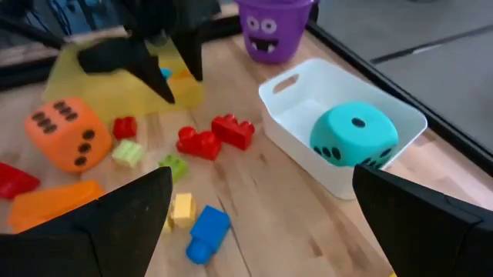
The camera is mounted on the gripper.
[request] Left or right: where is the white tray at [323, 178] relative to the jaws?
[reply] right
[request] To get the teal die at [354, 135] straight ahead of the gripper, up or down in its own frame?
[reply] down
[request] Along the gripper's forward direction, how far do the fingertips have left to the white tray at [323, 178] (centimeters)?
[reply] 19.8
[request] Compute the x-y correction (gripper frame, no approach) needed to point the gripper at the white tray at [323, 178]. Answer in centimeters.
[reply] right by 9.3 / down by 11.5
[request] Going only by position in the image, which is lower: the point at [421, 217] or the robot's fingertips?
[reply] the point at [421, 217]
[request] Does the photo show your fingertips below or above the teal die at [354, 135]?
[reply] below
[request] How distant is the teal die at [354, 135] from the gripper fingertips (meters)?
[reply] 0.220
